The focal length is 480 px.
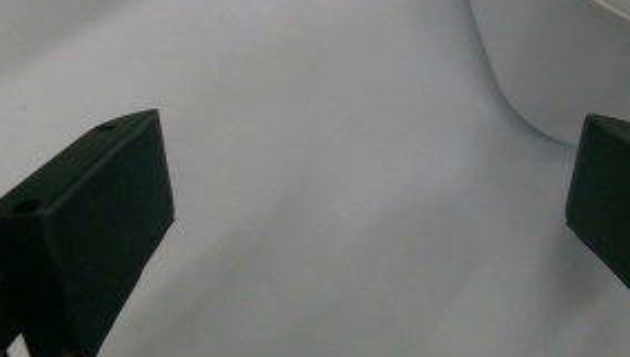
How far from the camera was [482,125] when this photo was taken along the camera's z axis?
130mm

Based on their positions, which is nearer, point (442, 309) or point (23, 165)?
point (442, 309)

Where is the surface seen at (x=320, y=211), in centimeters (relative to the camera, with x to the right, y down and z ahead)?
(0.2, 0.8, 12.6)

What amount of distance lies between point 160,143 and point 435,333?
7.4 centimetres

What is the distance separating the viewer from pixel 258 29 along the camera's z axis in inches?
5.86

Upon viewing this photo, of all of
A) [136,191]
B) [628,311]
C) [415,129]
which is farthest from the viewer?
[415,129]

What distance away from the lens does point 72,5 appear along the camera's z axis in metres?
0.16

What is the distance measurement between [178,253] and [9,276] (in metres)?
0.06

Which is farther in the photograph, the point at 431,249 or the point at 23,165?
the point at 23,165

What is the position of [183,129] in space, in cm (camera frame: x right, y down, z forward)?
(-3.8, -1.4, 13.8)

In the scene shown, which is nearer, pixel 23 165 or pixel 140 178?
pixel 140 178

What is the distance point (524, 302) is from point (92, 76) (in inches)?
5.41

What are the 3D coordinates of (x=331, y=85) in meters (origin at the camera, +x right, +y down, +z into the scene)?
(0.005, -0.027, 0.139)

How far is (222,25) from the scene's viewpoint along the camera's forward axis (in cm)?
15.1

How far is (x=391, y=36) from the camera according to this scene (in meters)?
0.14

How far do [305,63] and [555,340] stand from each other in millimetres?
98

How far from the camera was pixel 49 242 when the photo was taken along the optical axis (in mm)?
67

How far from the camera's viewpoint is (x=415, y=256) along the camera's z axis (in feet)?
0.39

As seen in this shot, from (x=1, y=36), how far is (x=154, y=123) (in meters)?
0.10

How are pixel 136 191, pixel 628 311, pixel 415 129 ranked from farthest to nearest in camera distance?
pixel 415 129, pixel 628 311, pixel 136 191

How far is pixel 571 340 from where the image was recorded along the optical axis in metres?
0.11

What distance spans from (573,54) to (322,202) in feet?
0.22

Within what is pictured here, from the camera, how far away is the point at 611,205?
0.09 meters
